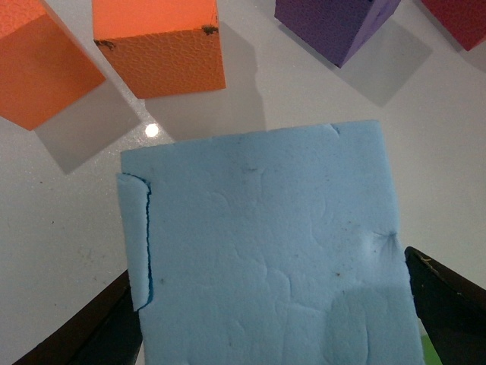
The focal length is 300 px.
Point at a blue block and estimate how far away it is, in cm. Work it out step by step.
Position in the image: (266, 252)
Edge pixels: (129, 274), (397, 240)
Size in the image = √((397 - 129)² + (274 - 240)²) = 270 px
Physical size ≈ 6.2 cm
Distance = focal length × physical size / size in the image = 300 × 6.2 / 270 = 6.9 cm
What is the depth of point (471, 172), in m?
0.196
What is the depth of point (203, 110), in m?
0.202
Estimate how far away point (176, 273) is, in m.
0.069
